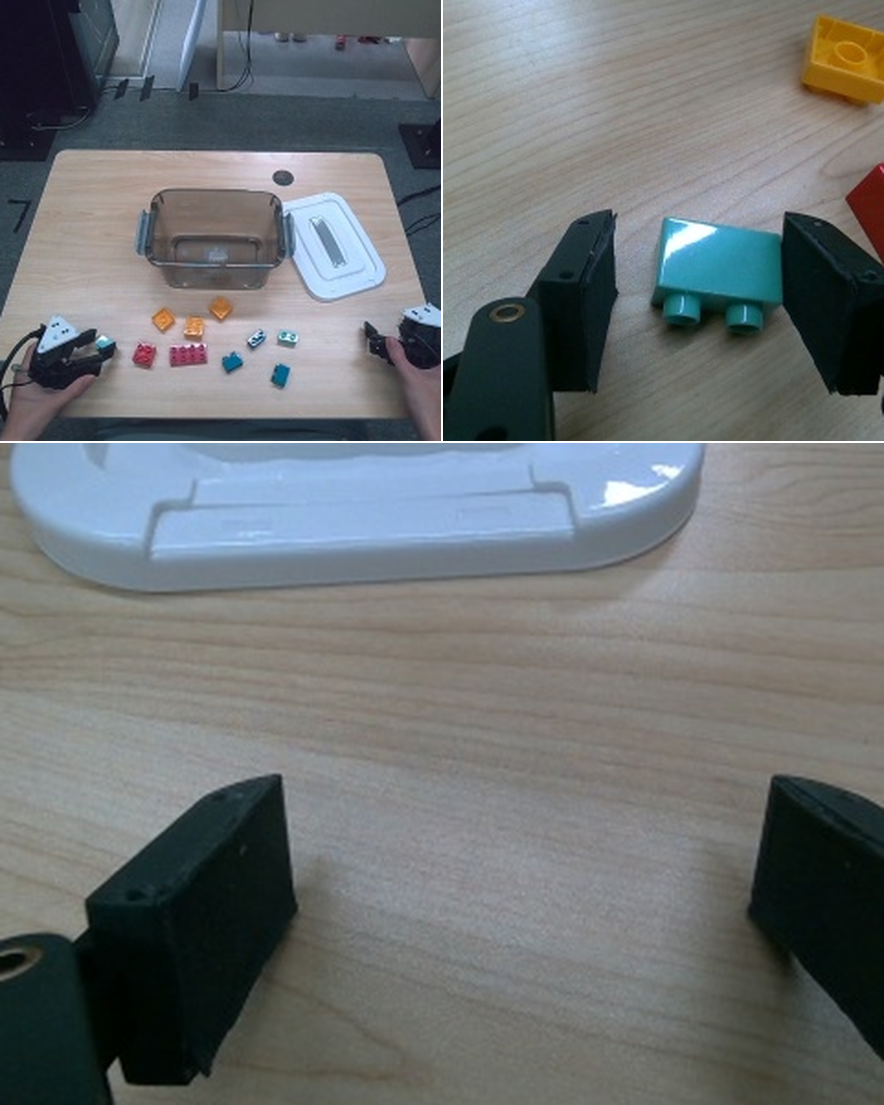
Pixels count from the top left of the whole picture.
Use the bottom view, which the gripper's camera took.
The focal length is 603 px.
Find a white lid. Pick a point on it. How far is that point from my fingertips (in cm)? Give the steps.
Where the fingertips would meet: at (521, 808), depth ~ 11.2 cm
White lid: at (360, 506), depth ~ 13.6 cm
Forward = object depth - fingertip depth = 13.6 - 11.2 = 2.4 cm
Right of the fingertips ~ -3.4 cm
Down from the fingertips ~ -6.7 cm
Total distance = sqrt(forward**2 + right**2 + down**2) = sqrt(2.4**2 + (-3.4)**2 + (-6.7)**2) = 7.9 cm
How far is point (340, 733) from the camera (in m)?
0.12
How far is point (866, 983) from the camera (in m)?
0.07
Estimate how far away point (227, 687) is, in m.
0.12
